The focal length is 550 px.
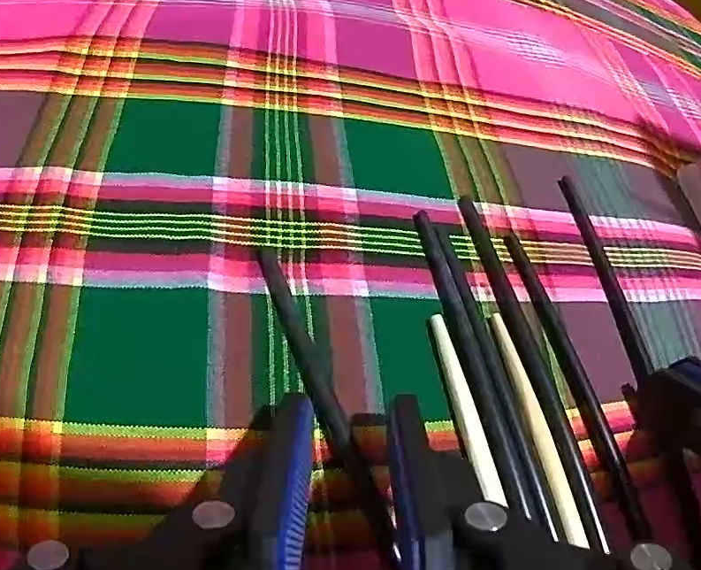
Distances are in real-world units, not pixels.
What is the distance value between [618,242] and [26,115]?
223mm

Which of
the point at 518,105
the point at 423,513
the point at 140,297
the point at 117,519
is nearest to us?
the point at 423,513

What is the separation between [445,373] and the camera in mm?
145

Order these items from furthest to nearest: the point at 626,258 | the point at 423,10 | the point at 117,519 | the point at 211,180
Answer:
the point at 423,10 → the point at 626,258 → the point at 211,180 → the point at 117,519

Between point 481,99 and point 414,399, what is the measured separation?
0.507ft

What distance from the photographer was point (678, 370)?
0.151 meters

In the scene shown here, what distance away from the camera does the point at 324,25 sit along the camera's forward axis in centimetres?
22.1

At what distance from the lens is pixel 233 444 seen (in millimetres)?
121

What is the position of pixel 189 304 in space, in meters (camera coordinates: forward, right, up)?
(0.136, -0.041, -0.005)

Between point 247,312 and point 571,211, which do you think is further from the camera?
point 571,211

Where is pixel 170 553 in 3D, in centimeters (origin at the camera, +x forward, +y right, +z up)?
(7.2, -2.7, -4.1)

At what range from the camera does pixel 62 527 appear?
3.89 inches

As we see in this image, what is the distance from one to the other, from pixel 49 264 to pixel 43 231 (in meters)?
0.011

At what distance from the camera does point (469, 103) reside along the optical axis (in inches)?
8.62

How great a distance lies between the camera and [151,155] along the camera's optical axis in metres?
0.158

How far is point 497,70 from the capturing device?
0.786 ft

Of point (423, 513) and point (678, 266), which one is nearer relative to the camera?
point (423, 513)

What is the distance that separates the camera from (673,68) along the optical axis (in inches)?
13.28

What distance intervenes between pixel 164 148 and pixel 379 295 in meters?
0.081

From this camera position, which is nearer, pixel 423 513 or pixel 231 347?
pixel 423 513

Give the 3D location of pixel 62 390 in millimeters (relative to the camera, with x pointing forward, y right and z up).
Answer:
(114, -68, -25)

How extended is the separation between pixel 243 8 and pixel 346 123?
0.080m

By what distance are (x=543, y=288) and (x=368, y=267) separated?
0.060 metres
